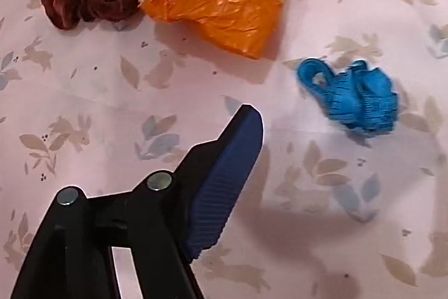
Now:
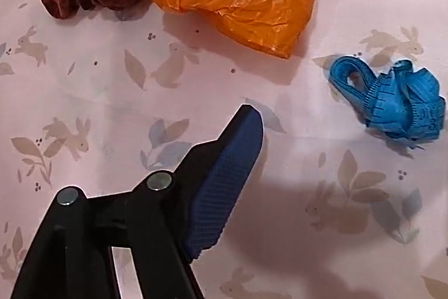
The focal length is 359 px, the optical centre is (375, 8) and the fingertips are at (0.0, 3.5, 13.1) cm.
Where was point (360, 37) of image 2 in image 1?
[325, 42]
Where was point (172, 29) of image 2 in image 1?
[162, 38]
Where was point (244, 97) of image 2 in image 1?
[225, 95]
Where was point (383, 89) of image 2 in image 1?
[340, 85]
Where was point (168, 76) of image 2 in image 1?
[159, 78]
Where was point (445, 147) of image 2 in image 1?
[401, 138]
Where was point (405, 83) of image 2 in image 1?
[360, 80]
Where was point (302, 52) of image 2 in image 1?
[273, 55]
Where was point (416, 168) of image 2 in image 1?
[374, 157]
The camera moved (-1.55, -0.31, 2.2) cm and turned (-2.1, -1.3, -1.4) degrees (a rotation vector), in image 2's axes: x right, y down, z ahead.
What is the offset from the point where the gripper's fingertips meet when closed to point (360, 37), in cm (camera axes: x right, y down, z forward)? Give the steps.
Match in image 1: (325, 42)
Lens distortion: small
With the camera's turn undone = (325, 42) rotated by (2.1, 1.3, 1.4) degrees = (333, 28)
Disparity in x = 333 - 360 = -27 px
Pixels from centre = 333 - 375 = -42 px
Depth = (focal length · move right - pixels from centre · move ahead) / disparity = (359 · (-1.55) - (-42) · 2.2) / (-27) = (-556.45 - (-92.4)) / (-27) = -464.05 / (-27) = 17.2 cm
Right of the camera = (x - centre x) · depth / focal length = (360 - 375) · 17.2 / 359 = -0.7 cm
Down from the camera = (y - centre y) · depth / focal length = (37 - 8) · 17.2 / 359 = 1.4 cm
From the fingertips = (right, down, depth) - fingertips = (-0.7, 1.4, 17.2) - (0.0, 3.5, 13.1) = (-0.7, -2.1, 4.1) cm
If I closed now, would that point be between the fingertips? no
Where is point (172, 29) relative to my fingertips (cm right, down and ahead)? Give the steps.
Match in image 1: (162, 38)
Lens distortion: too large to triangulate
Estimated depth ≈ 15.1 cm
Right of the camera ≈ -9.6 cm
Down from the camera ≈ 1.0 cm
From the fingertips = (right, down, depth) - fingertips = (-9.6, 1.0, 15.1) - (0.0, 3.5, 13.1) = (-9.6, -2.5, 2.0) cm
If I closed now, would that point be between the fingertips? no
